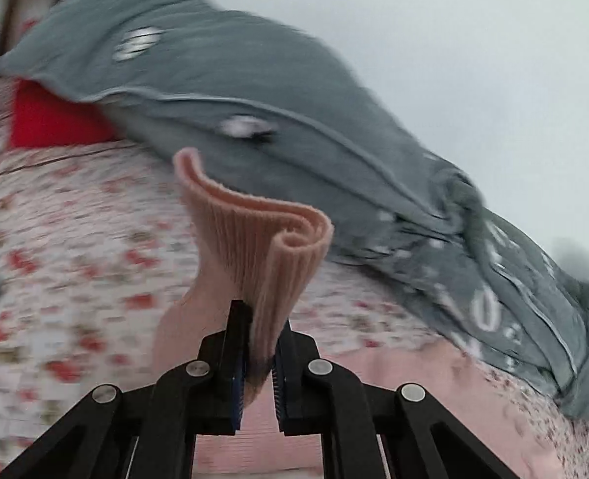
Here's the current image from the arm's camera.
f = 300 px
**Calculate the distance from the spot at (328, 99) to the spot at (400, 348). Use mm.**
around 378 millimetres

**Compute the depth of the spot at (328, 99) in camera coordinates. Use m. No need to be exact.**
around 0.41 metres

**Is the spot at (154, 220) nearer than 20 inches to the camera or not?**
yes

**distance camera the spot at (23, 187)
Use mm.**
around 276 millimetres

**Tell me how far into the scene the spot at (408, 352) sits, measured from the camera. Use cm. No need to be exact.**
around 40 centimetres

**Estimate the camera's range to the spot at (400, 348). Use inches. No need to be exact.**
around 16 inches

